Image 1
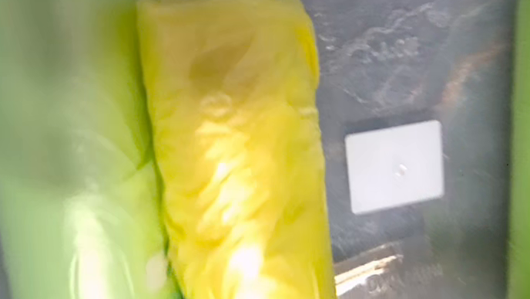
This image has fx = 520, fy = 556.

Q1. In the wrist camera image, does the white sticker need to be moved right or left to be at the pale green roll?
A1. left

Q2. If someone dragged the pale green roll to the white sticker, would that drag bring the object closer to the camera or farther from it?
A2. farther

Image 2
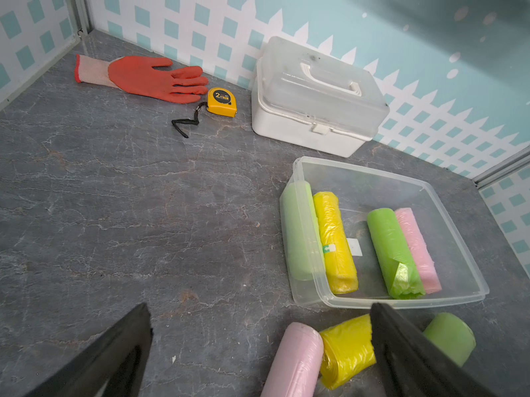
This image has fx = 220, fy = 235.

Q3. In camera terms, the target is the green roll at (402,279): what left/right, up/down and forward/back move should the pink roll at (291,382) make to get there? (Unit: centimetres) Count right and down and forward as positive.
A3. [18.9, -5.4, 12.0]

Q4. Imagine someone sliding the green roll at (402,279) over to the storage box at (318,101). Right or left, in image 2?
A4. left

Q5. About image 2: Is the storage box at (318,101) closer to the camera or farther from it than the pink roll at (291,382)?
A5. farther

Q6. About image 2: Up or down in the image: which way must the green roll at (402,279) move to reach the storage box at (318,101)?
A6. up

